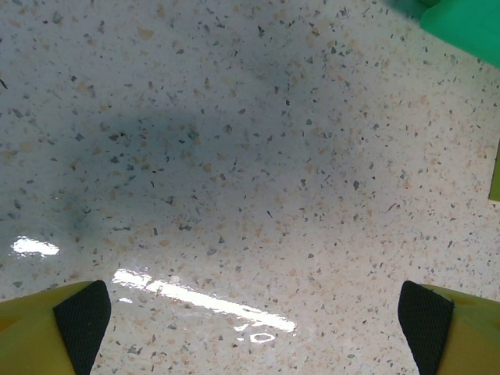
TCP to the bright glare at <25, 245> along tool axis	0.019 m.
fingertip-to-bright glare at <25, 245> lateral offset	Left 0.083 m.
